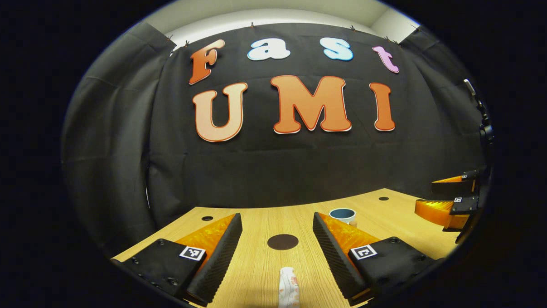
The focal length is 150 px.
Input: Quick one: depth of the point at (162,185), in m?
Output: 0.586
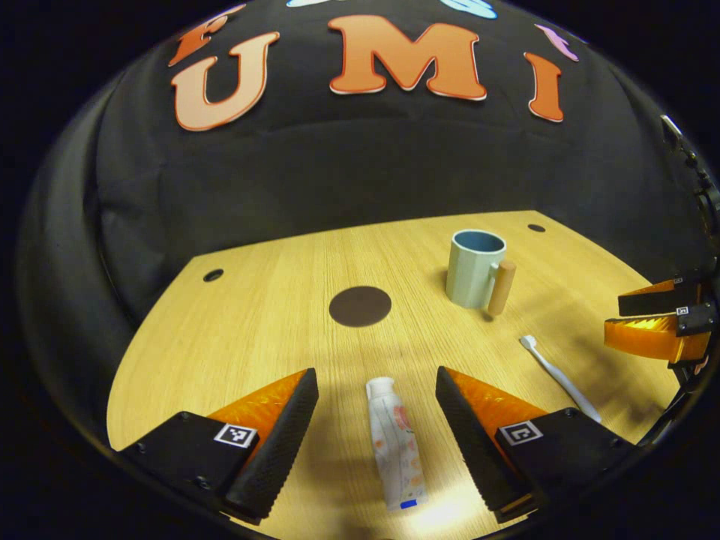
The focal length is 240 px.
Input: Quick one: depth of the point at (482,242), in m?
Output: 0.275
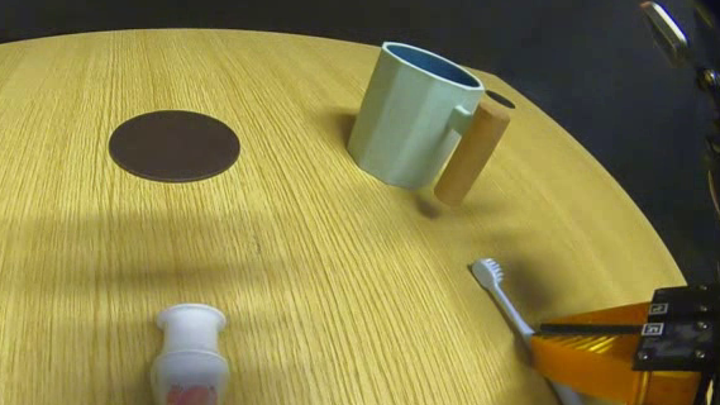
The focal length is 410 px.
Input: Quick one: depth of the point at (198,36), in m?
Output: 0.506
